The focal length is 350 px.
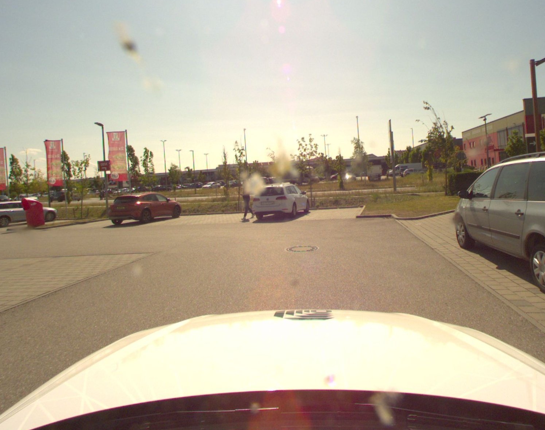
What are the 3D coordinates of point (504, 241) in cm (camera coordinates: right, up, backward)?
(348, -39, -512)

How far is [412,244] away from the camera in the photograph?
24.9 ft

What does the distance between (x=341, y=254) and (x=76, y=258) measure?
239 inches

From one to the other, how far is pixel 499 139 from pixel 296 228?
3252 inches

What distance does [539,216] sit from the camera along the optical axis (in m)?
4.17

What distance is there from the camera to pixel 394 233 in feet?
30.1

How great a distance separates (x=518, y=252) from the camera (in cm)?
486

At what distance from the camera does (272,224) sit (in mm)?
13080

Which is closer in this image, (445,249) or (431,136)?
(445,249)

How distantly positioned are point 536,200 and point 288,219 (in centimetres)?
1066

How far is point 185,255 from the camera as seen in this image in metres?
7.89

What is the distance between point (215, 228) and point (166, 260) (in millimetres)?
5642

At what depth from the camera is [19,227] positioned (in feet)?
69.3

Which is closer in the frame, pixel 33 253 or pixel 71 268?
pixel 71 268

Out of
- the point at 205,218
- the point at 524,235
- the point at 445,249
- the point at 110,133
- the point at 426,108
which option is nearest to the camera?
the point at 524,235

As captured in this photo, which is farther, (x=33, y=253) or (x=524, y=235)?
(x=33, y=253)

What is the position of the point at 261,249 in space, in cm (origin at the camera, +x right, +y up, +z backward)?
(-23, -73, -807)

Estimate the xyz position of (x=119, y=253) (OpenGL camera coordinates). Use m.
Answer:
(-3.56, -0.86, -8.75)

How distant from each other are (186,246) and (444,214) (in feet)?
28.1

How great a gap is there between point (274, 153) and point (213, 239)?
45717 millimetres

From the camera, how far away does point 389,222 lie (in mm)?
11282

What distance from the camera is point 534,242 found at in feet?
14.7

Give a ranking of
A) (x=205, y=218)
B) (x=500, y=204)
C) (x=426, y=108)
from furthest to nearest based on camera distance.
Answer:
(x=426, y=108) → (x=205, y=218) → (x=500, y=204)
